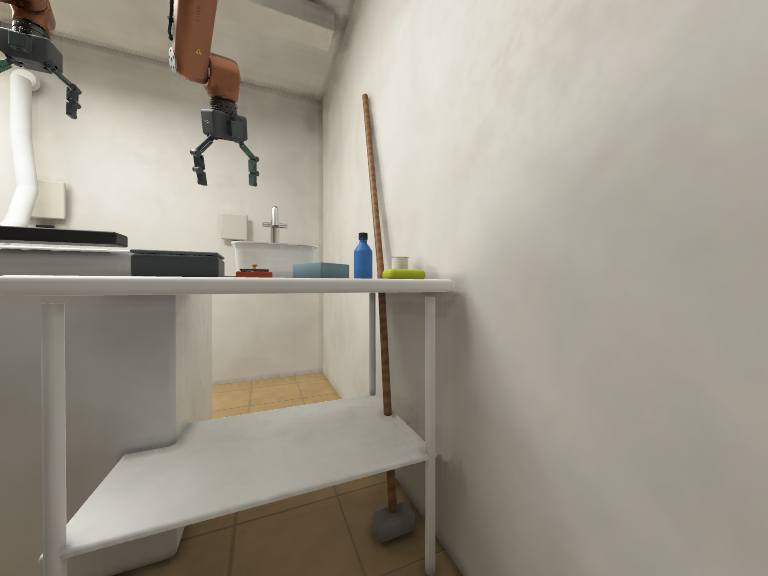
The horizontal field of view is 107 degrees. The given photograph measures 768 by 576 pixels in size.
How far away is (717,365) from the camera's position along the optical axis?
0.360 m

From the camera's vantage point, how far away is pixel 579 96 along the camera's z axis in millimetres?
517

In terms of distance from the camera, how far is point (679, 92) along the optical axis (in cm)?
39.2

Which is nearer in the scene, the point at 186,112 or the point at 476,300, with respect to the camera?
the point at 476,300

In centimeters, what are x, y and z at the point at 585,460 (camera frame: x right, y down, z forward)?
(35.7, 30.6, 50.9)

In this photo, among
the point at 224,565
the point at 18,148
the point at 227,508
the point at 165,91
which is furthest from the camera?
the point at 165,91

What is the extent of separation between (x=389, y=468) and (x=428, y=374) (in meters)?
0.269

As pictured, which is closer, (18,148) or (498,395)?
(498,395)

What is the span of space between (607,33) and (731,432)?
2.006 ft

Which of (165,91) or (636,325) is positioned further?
(165,91)

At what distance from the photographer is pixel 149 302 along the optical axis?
84.6 centimetres

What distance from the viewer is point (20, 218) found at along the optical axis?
169.9cm

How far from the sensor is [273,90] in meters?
2.573

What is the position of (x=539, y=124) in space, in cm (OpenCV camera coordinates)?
(32.0, -33.7, 59.2)

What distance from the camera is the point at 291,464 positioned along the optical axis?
77.8 centimetres

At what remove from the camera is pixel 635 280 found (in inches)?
17.31

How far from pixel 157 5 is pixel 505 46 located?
238.6 cm

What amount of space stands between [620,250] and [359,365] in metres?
1.456

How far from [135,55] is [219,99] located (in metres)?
2.467

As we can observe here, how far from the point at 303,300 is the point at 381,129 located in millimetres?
1738

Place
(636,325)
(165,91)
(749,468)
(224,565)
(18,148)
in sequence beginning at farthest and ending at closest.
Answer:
(165,91) > (18,148) > (224,565) > (636,325) > (749,468)

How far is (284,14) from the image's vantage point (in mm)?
1724

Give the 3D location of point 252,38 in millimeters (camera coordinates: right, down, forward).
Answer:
(-939, -1782, 2051)
